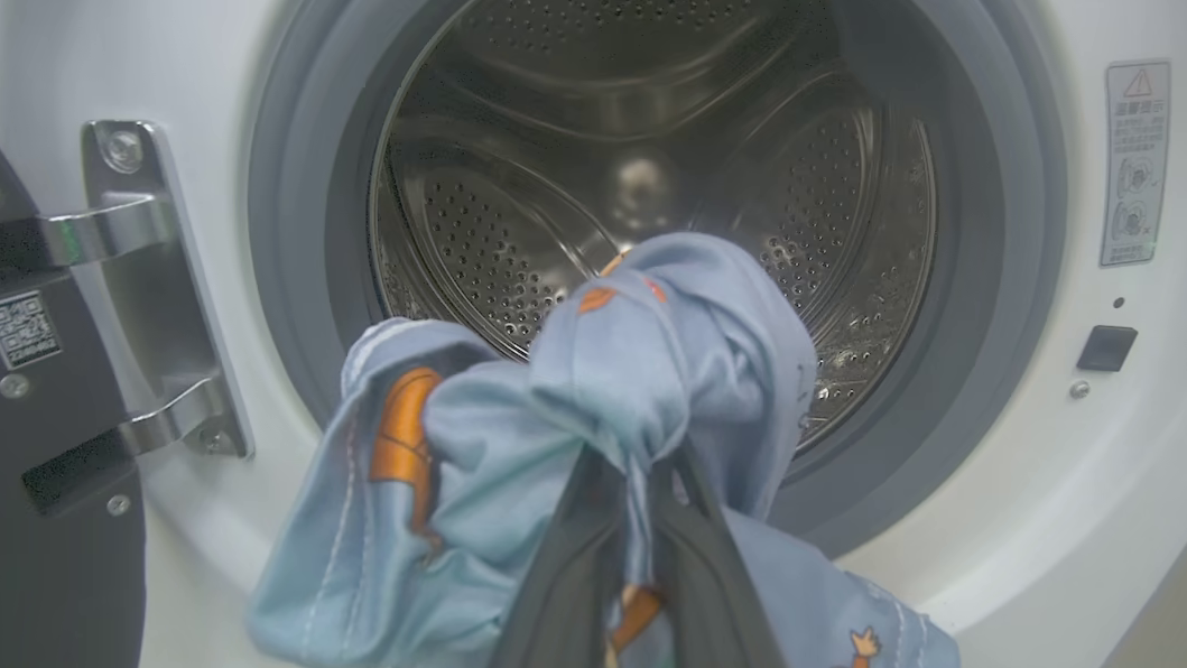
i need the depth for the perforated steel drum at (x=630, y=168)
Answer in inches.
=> 20.7 inches
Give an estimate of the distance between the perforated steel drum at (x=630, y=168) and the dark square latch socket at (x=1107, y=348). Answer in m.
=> 0.407 meters
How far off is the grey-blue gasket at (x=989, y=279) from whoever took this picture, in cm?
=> 23.6 centimeters
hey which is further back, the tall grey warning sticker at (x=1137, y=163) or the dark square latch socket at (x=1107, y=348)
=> the dark square latch socket
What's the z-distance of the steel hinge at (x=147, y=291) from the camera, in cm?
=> 20.3 centimeters
